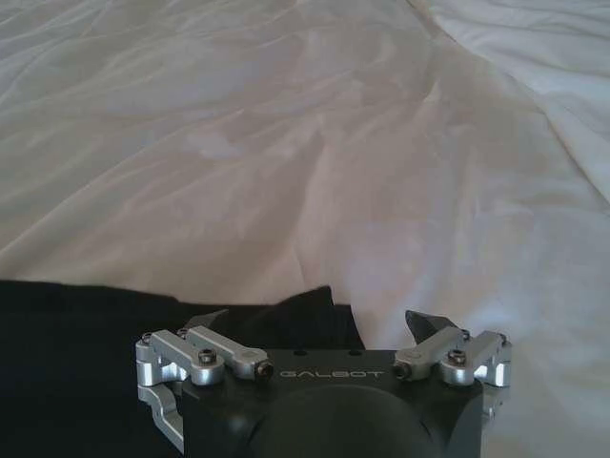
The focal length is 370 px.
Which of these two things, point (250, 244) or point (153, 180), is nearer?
point (250, 244)

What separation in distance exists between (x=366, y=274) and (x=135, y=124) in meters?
0.31

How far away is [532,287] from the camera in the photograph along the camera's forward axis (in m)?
0.26

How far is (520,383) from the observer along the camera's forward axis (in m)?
0.21

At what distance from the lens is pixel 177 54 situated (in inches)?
21.30

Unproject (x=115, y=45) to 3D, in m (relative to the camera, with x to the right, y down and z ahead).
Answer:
(-0.291, -0.296, 0.584)

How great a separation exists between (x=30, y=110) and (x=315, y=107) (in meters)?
0.33

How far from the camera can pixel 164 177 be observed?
0.35 m

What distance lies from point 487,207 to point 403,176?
0.241ft

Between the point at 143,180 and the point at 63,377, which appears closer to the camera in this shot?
the point at 63,377

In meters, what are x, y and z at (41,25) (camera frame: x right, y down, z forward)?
(-0.458, -0.367, 0.656)

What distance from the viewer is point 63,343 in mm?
223

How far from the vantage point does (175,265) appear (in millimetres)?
281

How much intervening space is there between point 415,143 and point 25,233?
350 millimetres

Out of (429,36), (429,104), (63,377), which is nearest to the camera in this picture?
(63,377)

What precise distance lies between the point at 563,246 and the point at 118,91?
50.4 centimetres

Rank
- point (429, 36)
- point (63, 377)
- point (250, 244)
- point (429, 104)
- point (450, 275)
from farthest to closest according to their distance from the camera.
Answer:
point (429, 36) > point (429, 104) > point (250, 244) > point (450, 275) > point (63, 377)

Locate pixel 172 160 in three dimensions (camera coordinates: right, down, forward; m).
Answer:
(-0.128, -0.072, 0.372)

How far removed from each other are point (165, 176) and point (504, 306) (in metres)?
0.30

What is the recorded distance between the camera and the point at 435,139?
1.187 feet

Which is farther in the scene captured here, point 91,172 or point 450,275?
point 91,172

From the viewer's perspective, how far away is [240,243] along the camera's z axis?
0.30 metres

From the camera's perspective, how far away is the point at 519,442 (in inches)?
7.54
